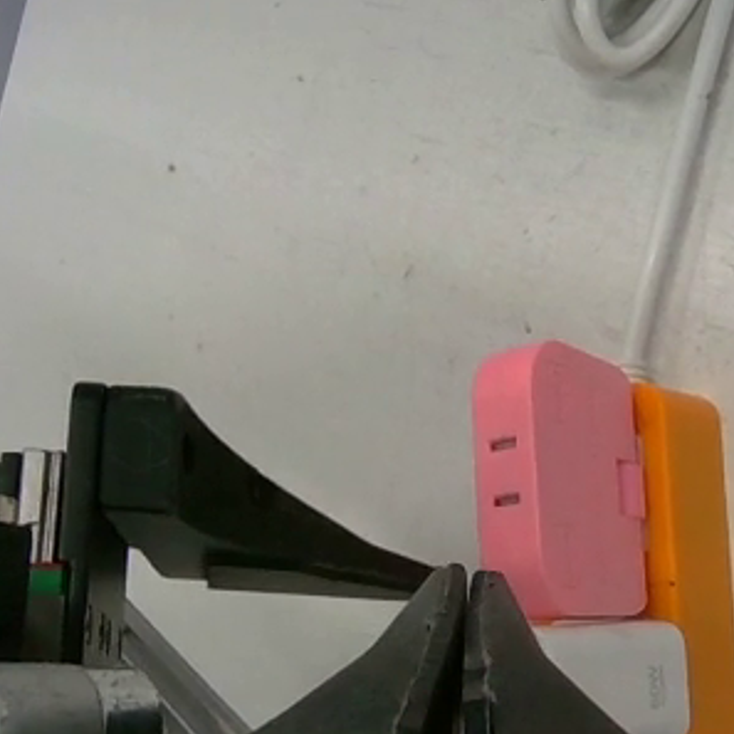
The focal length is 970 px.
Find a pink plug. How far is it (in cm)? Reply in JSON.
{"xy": [559, 478], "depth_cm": 22.0}
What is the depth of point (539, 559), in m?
0.211
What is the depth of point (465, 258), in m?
0.355
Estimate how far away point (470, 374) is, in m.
0.348
